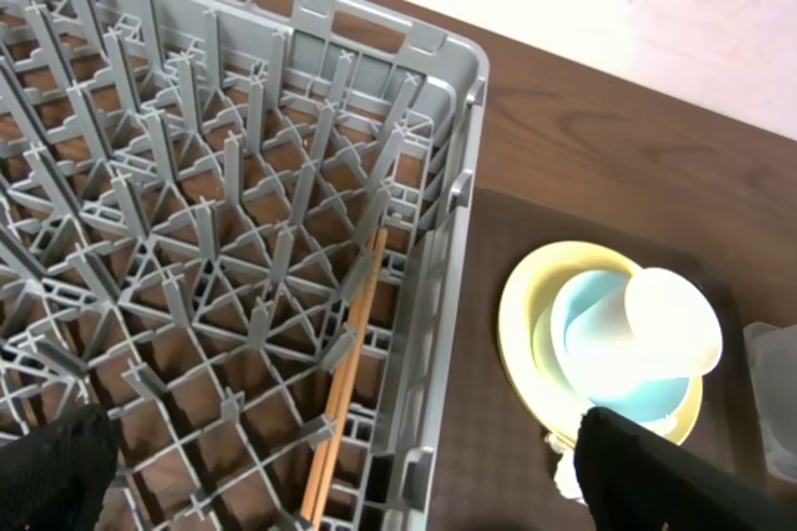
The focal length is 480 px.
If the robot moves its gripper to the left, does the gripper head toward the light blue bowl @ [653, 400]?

No

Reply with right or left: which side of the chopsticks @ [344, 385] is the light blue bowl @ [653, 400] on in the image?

Right

